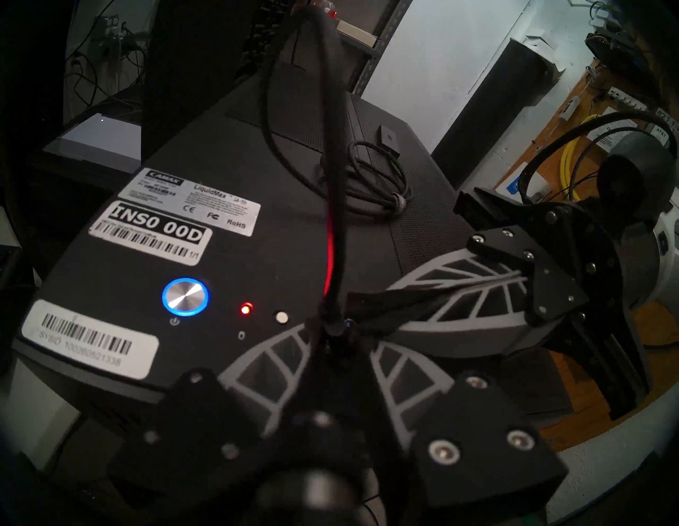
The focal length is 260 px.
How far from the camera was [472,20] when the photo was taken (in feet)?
3.75

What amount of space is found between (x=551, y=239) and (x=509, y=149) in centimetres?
163.2

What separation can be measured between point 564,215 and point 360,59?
1594 millimetres

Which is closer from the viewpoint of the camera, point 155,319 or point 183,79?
point 155,319

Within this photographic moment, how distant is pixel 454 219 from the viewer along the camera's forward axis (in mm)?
290

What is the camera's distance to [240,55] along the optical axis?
0.30m

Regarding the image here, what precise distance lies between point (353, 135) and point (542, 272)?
0.30 meters

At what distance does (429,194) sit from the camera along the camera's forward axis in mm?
311

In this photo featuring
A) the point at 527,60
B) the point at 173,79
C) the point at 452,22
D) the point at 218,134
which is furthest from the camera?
the point at 452,22

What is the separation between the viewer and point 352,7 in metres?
1.12

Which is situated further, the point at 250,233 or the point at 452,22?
the point at 452,22

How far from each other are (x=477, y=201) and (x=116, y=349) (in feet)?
0.62

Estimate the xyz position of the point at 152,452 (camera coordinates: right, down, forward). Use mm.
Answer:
(-43, 45, 49)

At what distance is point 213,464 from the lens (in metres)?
0.05

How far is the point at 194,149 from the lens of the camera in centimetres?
16.3

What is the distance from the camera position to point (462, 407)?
6.5 cm

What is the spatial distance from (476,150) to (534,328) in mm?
1693

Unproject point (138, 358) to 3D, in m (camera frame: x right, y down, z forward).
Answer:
(-0.066, 0.032, 0.076)

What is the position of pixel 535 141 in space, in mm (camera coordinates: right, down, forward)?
(993, -595, 1132)

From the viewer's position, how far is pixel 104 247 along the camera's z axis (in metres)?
0.09

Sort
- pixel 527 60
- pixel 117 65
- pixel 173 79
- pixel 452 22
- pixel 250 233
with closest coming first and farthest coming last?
pixel 250 233 < pixel 173 79 < pixel 117 65 < pixel 527 60 < pixel 452 22

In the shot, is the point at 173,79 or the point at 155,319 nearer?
the point at 155,319

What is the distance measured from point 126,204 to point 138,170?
32 mm
